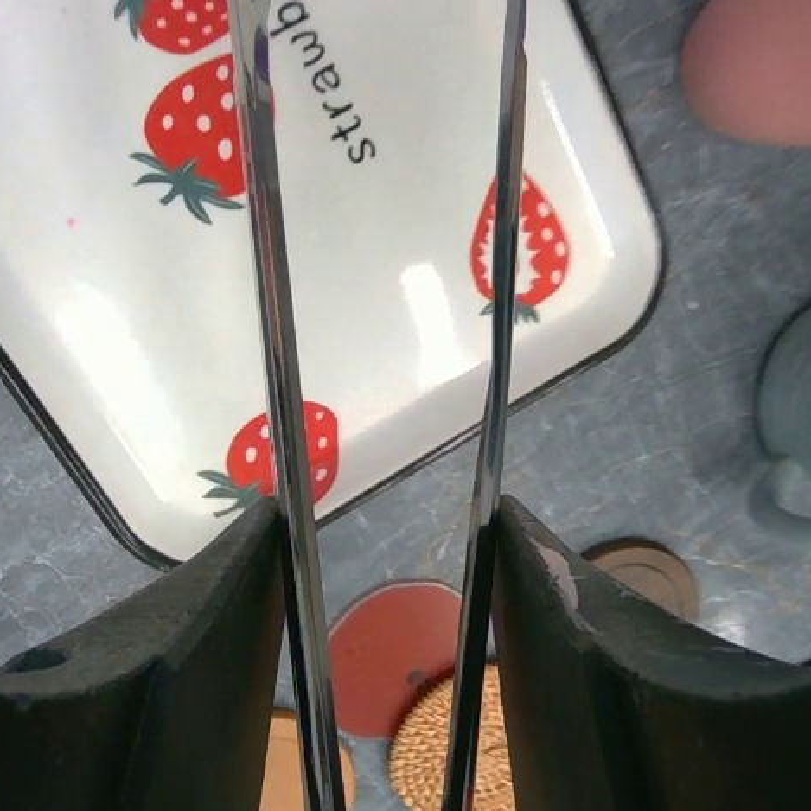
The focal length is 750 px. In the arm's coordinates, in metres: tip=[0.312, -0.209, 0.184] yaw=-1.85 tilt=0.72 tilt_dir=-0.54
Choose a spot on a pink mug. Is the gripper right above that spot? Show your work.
Pink mug: pixel (803, 73)
Going straight down, the gripper lands at: (298, 383)
Gap right in the image ≈ 0.170 m
Gap up in the image ≈ 0.114 m
Image right, in the arm's axes = (cos(yaw), sin(yaw)) = (cos(-1.85), sin(-1.85)) = (-0.276, -0.961)
Image up, in the arm's axes = (-sin(yaw), cos(yaw)) = (0.961, -0.276)
Move = gap right × image right + gap up × image up = 0.170 × (-0.276, -0.961) + 0.114 × (0.961, -0.276) = (0.063, -0.195) m
New position = tip + move = (0.312, -0.209) + (0.063, -0.195) = (0.375, -0.404) m
Distance to move = √(0.063² + (-0.195)²) = 0.205 m
Lined up (within 0.02 m)? 0.205 ≥ 0.02, so no
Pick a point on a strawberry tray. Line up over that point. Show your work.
Strawberry tray: pixel (30, 120)
Going straight down, the gripper lands at: (298, 383)
Gap right in the image ≈ -0.095 m
Gap up in the image ≈ 0.102 m
Image right, in the arm's axes = (cos(yaw), sin(yaw)) = (cos(-1.85), sin(-1.85)) = (-0.276, -0.961)
Image up, in the arm's axes = (-sin(yaw), cos(yaw)) = (0.961, -0.276)
Move = gap right × image right + gap up × image up = -0.095 × (-0.276, -0.961) + 0.102 × (0.961, -0.276) = (0.124, 0.063) m
New position = tip + move = (0.312, -0.209) + (0.124, 0.063) = (0.436, -0.146) m
Distance to move = √(0.124² + 0.063²) = 0.139 m
Lined up already (within 0.02 m)? 0.139 ≥ 0.02, so no
